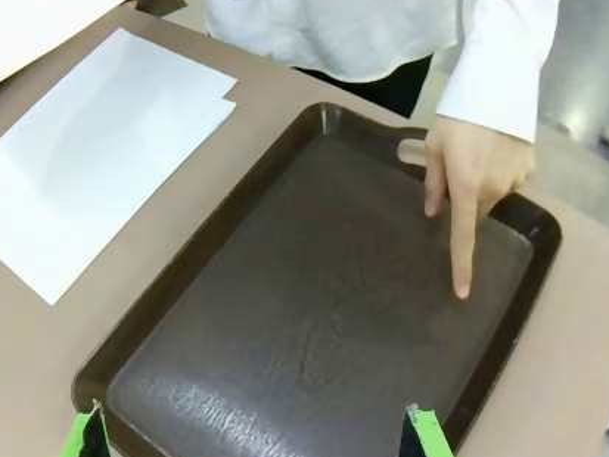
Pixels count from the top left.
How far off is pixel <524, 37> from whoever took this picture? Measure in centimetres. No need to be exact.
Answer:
~41 centimeters.
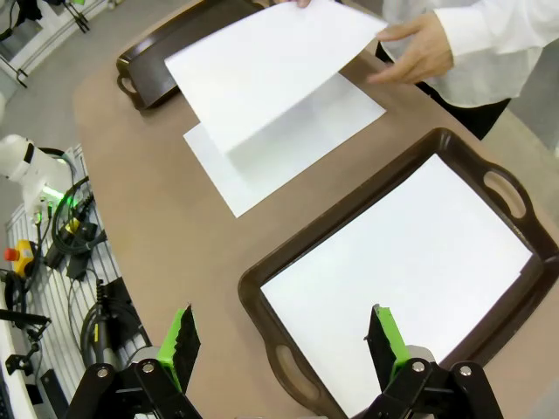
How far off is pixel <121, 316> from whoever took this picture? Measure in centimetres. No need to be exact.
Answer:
~60 centimeters.
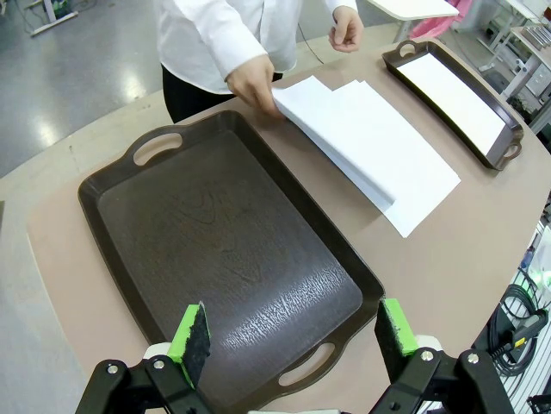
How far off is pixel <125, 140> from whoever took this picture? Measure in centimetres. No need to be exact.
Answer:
~152 centimeters.
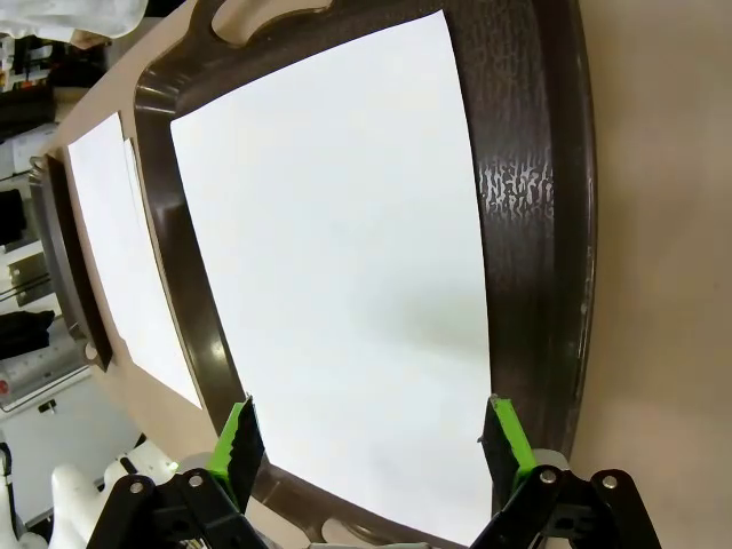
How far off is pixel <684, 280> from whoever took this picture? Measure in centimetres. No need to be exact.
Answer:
~12 centimeters.
